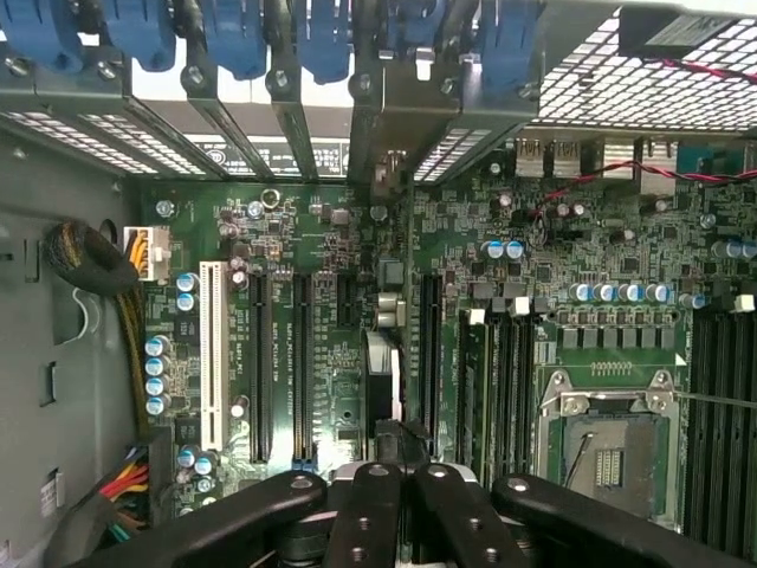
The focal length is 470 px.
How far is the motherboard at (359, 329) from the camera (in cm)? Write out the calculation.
Actual span ≈ 29.9 cm
Opposite edges: (147, 314), (737, 356)
Span in the image = √((737 − 147)² + (356 − 314)²) = 591 px
Depth = focal length × actual span ÷ span in the image = 470 × 29.9 ÷ 591 = 23.8 cm
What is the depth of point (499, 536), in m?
0.079
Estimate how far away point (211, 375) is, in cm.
21.3
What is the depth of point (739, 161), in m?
0.220
